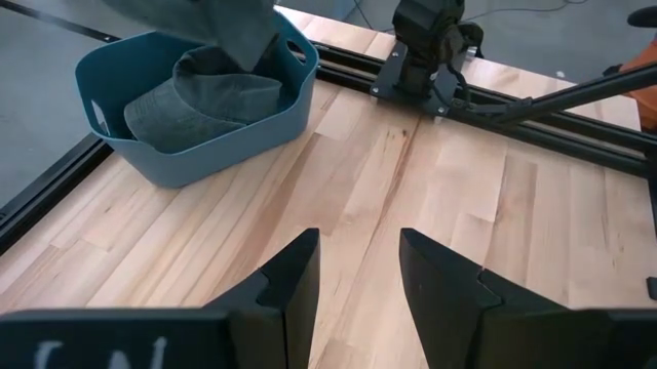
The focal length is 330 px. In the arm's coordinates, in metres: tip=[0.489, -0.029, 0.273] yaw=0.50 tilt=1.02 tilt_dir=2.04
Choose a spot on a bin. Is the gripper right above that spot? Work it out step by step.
Bin: at (211, 155)
Going straight down, the gripper lands: below the picture
Error right in the picture ~ -0.148 m
Error up in the picture ~ 0.234 m
Picture right, in the arm's axes = (cos(yaw), sin(yaw)) = (cos(0.50), sin(0.50)) = (0.878, 0.479)
Picture up, in the arm's axes = (-sin(yaw), cos(yaw)) = (-0.479, 0.878)
Move = error right * picture right + error up * picture up = -0.148 * (0.878, 0.479) + 0.234 * (-0.479, 0.878) = (-0.242, 0.135) m
Goal = tip + move = (0.489, -0.029) + (-0.242, 0.135) = (0.247, 0.106) m
Length of the move = sqrt((-0.242)**2 + 0.135**2) = 0.277 m
Lined up (within 0.02 m)? 0.277 >= 0.02, so no
